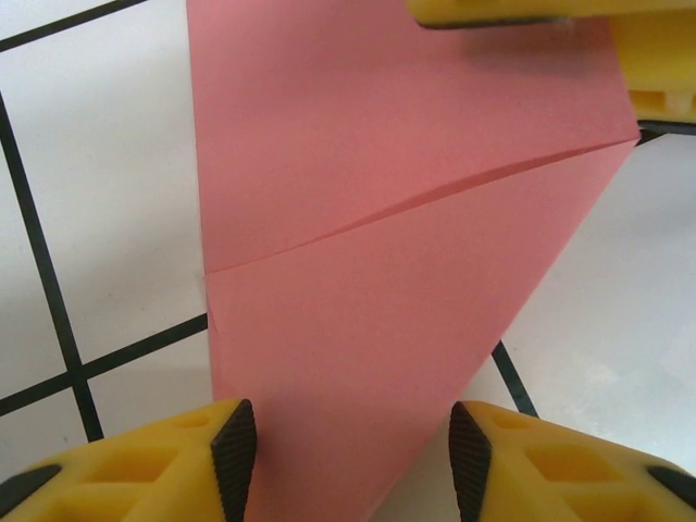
<question>Gripper vs the salmon-pink paper sheet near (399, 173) in the camera picture: move up or move down to point straight at it? Answer in a sentence.</question>
<answer>From the wrist cam's viewpoint, getting the tool on the salmon-pink paper sheet means going up.</answer>
<question>How far laterally do the gripper fingers have to travel to be aligned with the salmon-pink paper sheet? Answer in a sentence.</question>
<answer>The side-to-side move that centers the gripper on the salmon-pink paper sheet is 12 millimeters to the right.</answer>
<question>Is the salmon-pink paper sheet beyond where the jaws end up after a 20 millimeters advance along their pointing direction? Write 1 for yes and 0 for no.</question>
<answer>1</answer>
